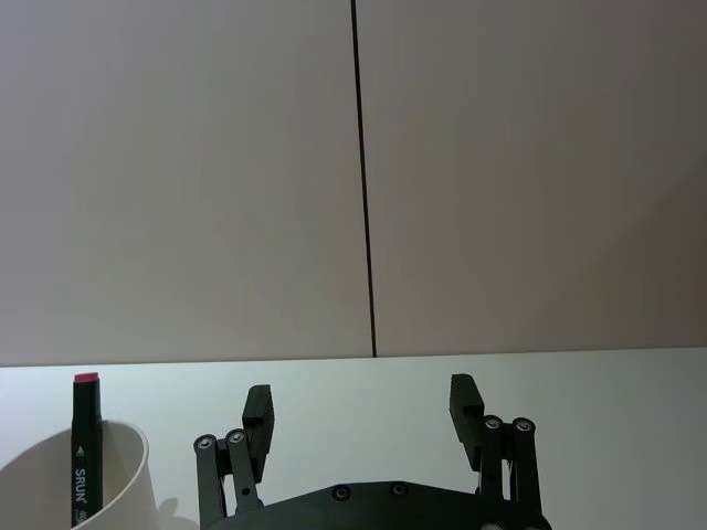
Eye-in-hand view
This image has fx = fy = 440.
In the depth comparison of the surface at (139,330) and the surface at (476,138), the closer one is the surface at (476,138).
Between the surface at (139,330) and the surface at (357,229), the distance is 30.7 centimetres.
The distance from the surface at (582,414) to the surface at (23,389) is 64.0 centimetres.
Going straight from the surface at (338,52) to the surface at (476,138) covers 15.6 centimetres.
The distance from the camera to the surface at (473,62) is 39.9 centimetres.
